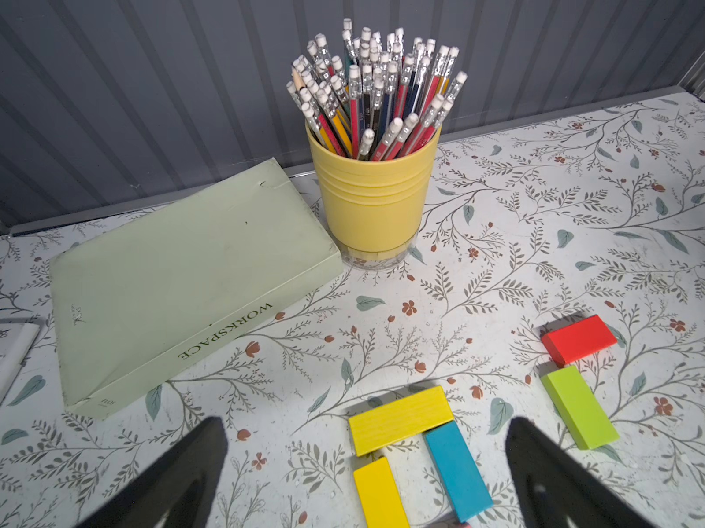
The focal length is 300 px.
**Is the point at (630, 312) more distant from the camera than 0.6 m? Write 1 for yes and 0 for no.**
0

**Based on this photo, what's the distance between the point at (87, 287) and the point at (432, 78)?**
Approximately 0.382 m

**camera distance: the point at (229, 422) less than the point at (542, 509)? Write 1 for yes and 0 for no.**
0

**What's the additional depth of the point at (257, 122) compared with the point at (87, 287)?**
Approximately 0.110 m

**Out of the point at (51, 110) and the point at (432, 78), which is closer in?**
The point at (432, 78)

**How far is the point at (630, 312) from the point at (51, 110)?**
Approximately 0.689 m

